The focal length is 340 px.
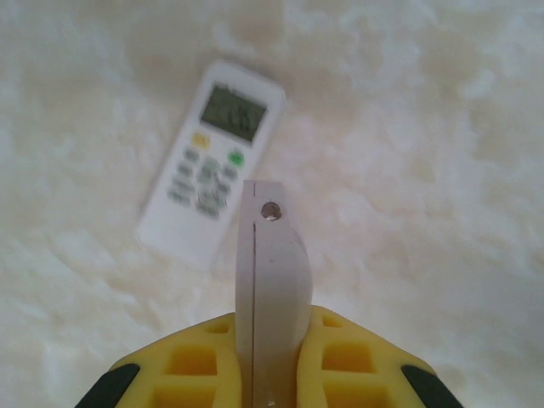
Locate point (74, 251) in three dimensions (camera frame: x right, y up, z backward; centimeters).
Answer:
(-13.8, -3.2, -23.8)

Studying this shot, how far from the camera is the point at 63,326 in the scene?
23.9cm

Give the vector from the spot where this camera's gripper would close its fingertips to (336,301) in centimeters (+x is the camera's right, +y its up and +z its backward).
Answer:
(4.7, -3.0, -13.5)

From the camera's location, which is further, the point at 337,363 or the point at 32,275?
the point at 32,275

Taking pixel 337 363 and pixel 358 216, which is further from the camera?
pixel 358 216

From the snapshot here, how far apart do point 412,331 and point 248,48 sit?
22.4 centimetres

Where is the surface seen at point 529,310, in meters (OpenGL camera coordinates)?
(0.177, -0.070, -0.223)

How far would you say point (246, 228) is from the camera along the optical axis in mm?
72

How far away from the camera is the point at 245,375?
0.06m

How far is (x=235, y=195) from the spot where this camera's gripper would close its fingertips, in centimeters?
13.1

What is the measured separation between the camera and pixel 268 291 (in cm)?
6.5

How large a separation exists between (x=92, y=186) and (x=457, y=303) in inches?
10.47

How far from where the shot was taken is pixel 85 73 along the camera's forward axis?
23.5 cm

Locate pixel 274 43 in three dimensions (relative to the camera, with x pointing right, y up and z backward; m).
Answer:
(0.005, 0.112, -0.228)

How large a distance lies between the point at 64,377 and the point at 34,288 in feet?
0.22

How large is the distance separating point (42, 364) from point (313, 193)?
230mm

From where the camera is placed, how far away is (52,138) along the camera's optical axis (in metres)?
0.24

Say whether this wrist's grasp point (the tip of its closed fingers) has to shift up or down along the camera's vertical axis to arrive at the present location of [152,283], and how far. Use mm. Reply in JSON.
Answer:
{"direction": "down", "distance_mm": 20}

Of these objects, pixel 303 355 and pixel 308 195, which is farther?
pixel 308 195

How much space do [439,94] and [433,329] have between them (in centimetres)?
15.9

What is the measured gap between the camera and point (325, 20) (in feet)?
0.74

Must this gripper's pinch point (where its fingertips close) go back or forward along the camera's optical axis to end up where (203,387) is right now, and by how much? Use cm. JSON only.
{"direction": "back", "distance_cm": 3.5}

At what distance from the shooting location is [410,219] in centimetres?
22.5

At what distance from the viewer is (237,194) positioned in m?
0.22

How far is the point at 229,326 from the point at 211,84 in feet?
0.57
